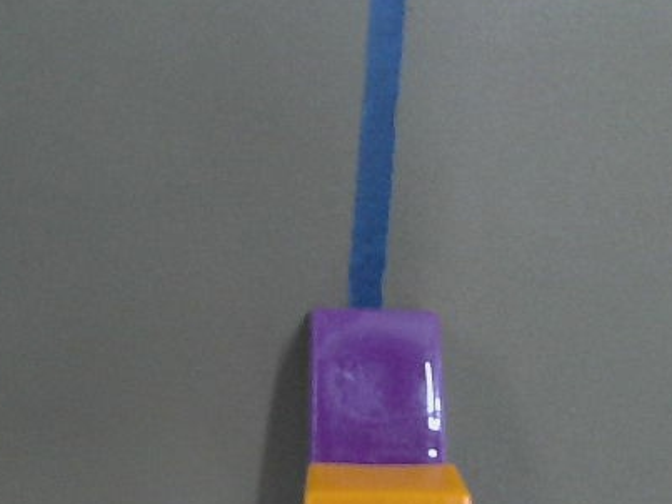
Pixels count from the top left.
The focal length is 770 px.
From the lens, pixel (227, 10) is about 21.1cm away.
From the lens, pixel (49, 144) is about 20.6cm away.
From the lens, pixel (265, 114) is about 21.0cm away.
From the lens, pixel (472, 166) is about 21.2cm away.
